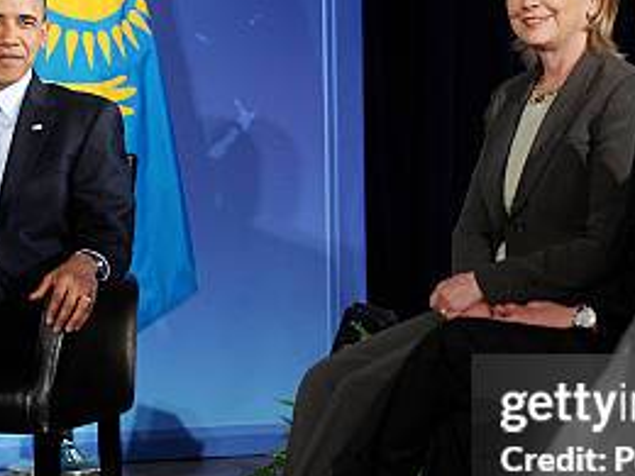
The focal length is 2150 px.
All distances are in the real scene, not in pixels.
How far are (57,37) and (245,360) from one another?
4.33ft

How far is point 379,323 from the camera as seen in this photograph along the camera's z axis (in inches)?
178

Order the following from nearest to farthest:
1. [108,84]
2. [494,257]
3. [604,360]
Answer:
[604,360]
[494,257]
[108,84]

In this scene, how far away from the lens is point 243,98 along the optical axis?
684 cm

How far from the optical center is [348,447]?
362cm

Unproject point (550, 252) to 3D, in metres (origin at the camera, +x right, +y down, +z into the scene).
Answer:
(0.42, 0.03, 3.90)

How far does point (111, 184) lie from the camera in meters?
4.83

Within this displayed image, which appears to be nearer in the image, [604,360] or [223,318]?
[604,360]

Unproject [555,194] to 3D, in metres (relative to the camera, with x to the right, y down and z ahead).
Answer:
(0.44, -0.08, 3.98)

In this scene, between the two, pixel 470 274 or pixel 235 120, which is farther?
pixel 235 120

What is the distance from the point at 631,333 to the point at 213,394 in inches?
158

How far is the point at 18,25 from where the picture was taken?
485 centimetres

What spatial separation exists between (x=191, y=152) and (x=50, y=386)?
241 centimetres

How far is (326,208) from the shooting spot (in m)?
6.94

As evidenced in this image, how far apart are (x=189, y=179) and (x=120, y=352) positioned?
212cm

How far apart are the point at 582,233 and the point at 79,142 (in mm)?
1349

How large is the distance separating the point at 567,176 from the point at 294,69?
298 centimetres

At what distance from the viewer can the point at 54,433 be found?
449 centimetres

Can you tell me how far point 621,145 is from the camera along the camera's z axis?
3.89m

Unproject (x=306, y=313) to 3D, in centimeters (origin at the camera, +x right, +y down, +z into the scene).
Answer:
(-4, 24, 693)

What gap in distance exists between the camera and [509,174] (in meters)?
4.15

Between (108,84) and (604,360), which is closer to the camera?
(604,360)

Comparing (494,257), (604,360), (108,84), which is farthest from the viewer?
(108,84)
